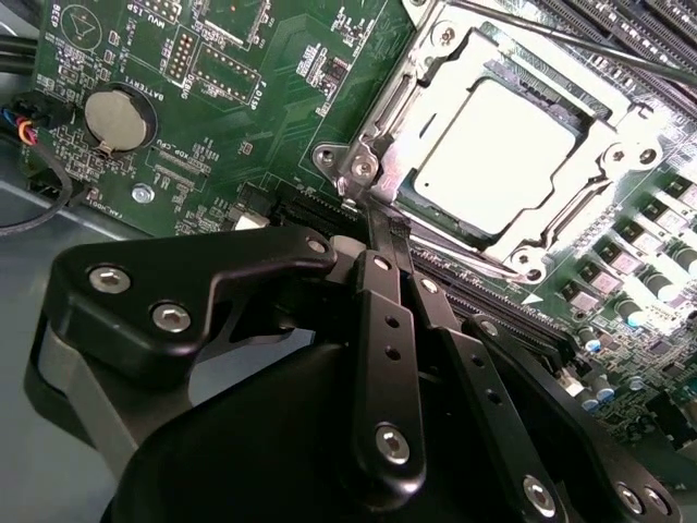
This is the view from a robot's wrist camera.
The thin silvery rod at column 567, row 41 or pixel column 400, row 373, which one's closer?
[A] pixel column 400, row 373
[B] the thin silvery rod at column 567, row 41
A
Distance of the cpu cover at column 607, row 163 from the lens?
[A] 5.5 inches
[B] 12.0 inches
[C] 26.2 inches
A
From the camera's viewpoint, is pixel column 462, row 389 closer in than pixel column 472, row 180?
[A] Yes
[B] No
A
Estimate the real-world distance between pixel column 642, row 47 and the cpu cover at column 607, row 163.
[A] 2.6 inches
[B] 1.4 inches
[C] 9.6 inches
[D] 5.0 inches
B
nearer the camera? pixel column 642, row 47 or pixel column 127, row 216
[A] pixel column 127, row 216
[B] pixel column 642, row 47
B
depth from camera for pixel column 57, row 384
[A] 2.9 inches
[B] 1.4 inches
A
